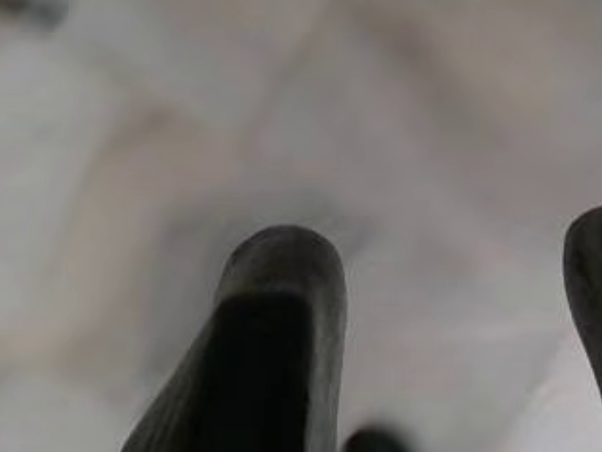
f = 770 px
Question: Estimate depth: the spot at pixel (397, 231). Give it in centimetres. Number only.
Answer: 64.6

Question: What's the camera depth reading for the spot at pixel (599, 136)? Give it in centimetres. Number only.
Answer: 64.6

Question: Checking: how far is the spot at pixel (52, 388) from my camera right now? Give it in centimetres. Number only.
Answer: 68.8

